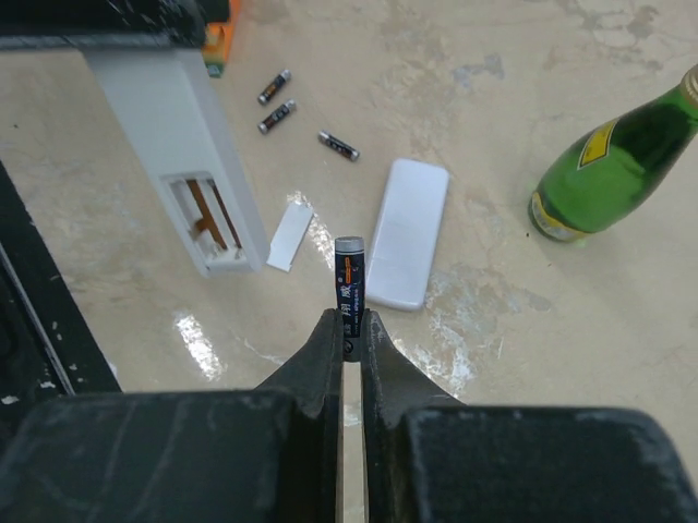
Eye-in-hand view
Which one is less deep in the scene, the spot at (219, 245) or the spot at (431, 96)? Return JSON.
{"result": "spot at (219, 245)"}
The spot at (394, 96) and the spot at (300, 186): distance? (in centimeters) Return JSON.
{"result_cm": 13.3}
What's the distance to the spot at (394, 96) from the camera position? (in centimeters) Return JSON.
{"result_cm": 42.3}
How far from the camera would you say the spot at (300, 186) is? (in centimeters) Return JSON.
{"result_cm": 39.5}
Tell me the distance from the viewpoint to the spot at (11, 132). (in centimeters) Return JSON.
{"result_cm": 40.5}
Distance of the spot at (327, 208) relative to the spot at (11, 132)? (in centimeters) Return JSON.
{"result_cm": 31.4}
Depth reading at the spot at (309, 29)? (in centimeters) Return JSON.
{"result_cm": 44.2}
Is the separation between the spot at (327, 208) and the camera under 30 cm? Return JSON.
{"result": false}
